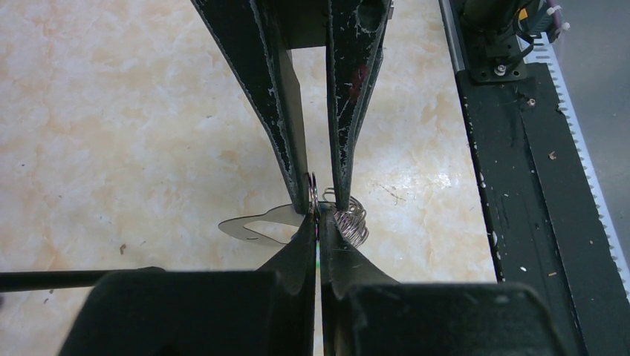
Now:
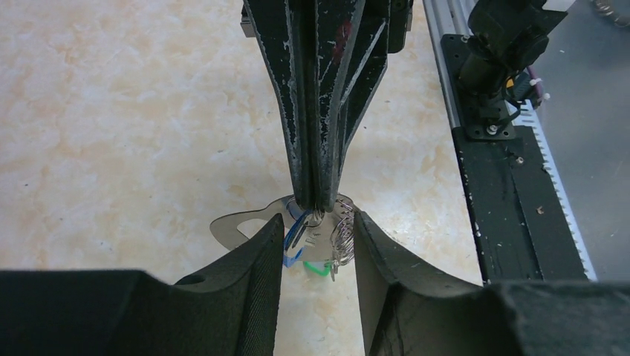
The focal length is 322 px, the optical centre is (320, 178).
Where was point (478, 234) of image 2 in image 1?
[483, 185]
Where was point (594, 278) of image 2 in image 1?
[610, 223]
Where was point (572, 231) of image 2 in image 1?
[588, 175]
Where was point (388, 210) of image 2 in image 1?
[386, 165]
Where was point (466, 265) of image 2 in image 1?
[470, 218]
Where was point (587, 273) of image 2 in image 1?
[602, 219]
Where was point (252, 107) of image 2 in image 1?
hidden
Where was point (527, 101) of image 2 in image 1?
[542, 35]
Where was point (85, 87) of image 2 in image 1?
[67, 61]
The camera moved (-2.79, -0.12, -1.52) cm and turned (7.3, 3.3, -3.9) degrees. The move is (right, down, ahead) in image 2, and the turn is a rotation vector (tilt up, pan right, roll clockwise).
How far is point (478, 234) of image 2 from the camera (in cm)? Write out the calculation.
In image 1: (483, 185)
Lens distortion: small
Without the rotation = (483, 185) rotated by (-7.3, -3.3, 3.9) degrees = (460, 236)
Shift in x = 460 − 478 = -18 px
Pixels from centre = 460 − 320 = 140 px
Depth = (focal length × move right − pixels from centre × move ahead) / shift = (322 × (-2.79) − 140 × (-1.52)) / (-18) = (-898.38 − (-212.8)) / (-18) = -685.58 / (-18) = 38.1 cm
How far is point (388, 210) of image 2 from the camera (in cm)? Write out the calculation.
In image 1: (386, 165)
Lens distortion: small
Without the rotation = (386, 165) rotated by (-7.3, -3.3, 3.9) degrees = (366, 210)
Shift in x = 366 − 388 = -22 px
Pixels from centre = 366 − 320 = 46 px
Depth = (focal length × move right − pixels from centre × move ahead) / shift = (322 × (-2.79) − 46 × (-1.52)) / (-22) = (-898.38 − (-69.92)) / (-22) = -828.46 / (-22) = 37.7 cm
